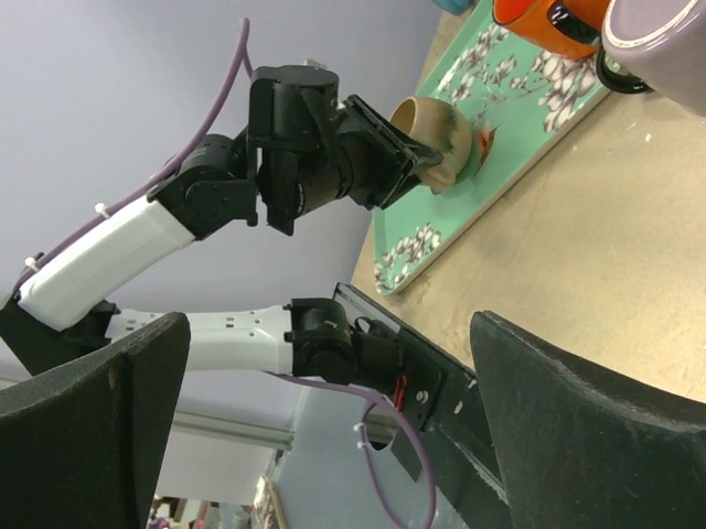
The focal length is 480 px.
(1) The beige mug doesn't move, so does the handle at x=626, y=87 have to travel farther from the camera or closer to the camera to get to it?
Solution: Farther.
(2) right or left: where does the handle have to go to get to the beige mug?
Solution: Left.
